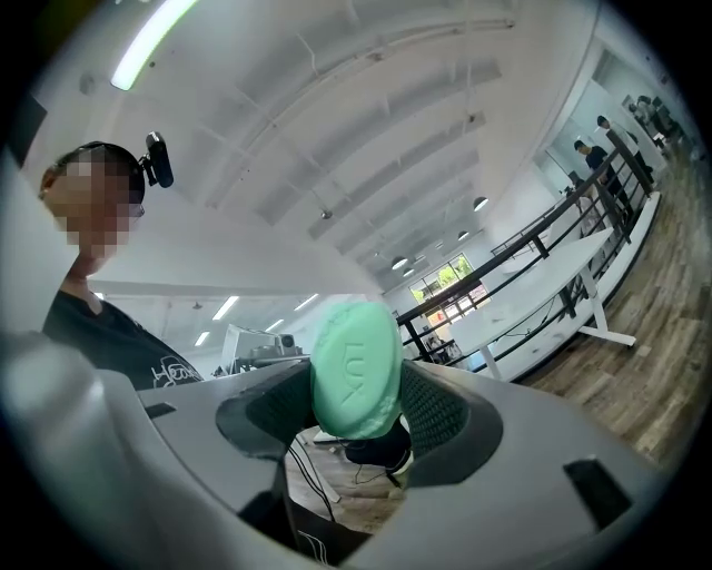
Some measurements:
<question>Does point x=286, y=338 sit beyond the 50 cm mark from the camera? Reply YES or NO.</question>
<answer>NO</answer>
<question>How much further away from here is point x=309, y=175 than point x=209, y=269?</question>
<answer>94 cm</answer>
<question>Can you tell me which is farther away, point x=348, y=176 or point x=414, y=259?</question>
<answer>point x=414, y=259</answer>
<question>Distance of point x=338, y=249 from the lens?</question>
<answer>542 cm</answer>
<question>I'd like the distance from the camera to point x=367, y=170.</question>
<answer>332 cm</answer>
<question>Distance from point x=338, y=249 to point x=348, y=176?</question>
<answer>255 cm</answer>
